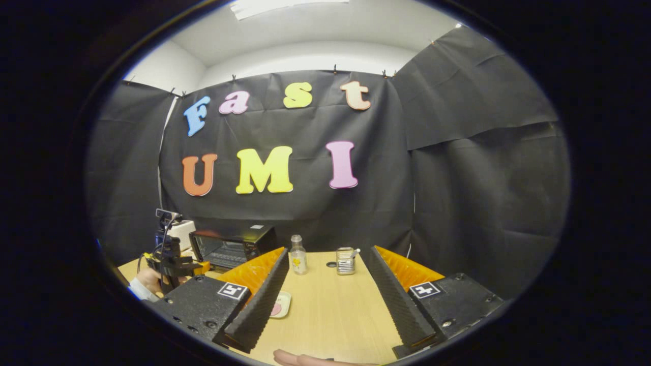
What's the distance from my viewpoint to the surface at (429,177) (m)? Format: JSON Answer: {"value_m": 0.761}
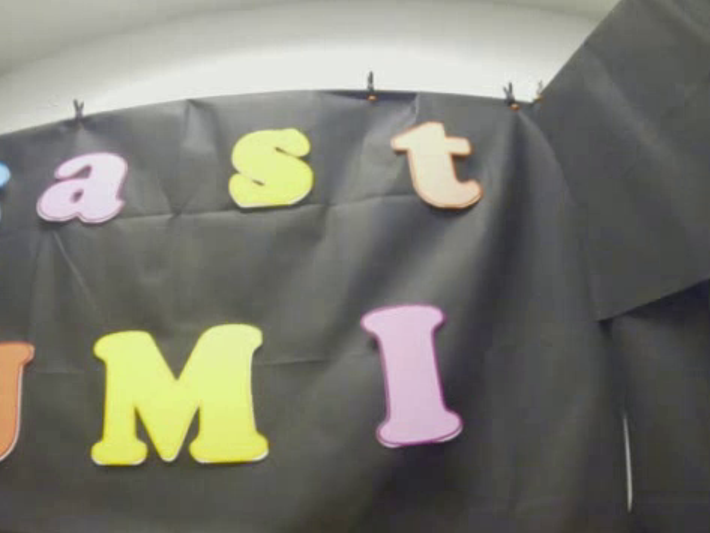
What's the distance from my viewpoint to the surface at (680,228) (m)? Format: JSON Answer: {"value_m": 0.749}
